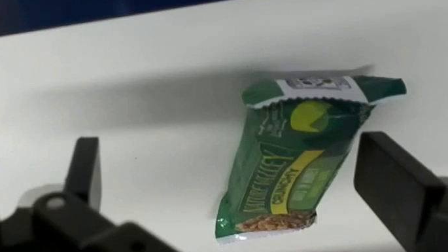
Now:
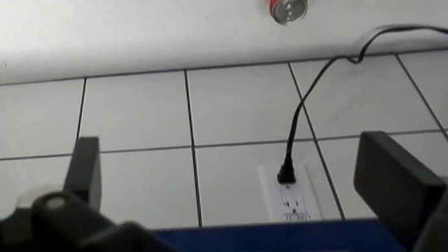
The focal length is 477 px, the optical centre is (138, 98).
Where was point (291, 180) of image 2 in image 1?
hidden
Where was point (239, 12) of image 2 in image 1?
out of view
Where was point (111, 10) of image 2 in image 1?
out of view
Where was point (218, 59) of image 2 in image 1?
out of view
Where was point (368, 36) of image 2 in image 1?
out of view
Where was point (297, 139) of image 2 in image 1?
out of view
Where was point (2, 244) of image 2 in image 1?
on the gripper
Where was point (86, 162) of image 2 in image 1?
on the gripper
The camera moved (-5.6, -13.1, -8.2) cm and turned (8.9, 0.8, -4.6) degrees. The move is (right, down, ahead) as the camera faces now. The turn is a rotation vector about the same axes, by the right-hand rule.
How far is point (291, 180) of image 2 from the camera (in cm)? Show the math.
Same point in image 1: hidden, so can't triangulate
Depth ≈ 73.6 cm
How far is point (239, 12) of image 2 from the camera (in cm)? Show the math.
Same point in image 1: out of view, so can't triangulate
Depth ≈ 86.8 cm
